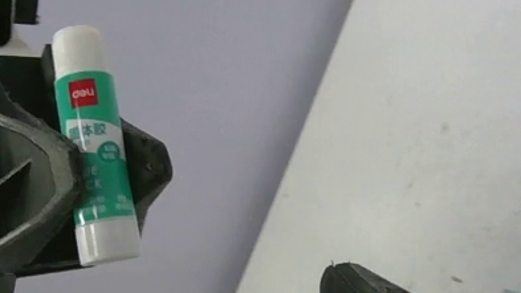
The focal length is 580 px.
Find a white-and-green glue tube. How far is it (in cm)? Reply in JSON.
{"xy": [94, 149], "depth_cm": 17.6}
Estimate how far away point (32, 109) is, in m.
0.233
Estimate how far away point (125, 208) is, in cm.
17.5
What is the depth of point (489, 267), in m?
0.424
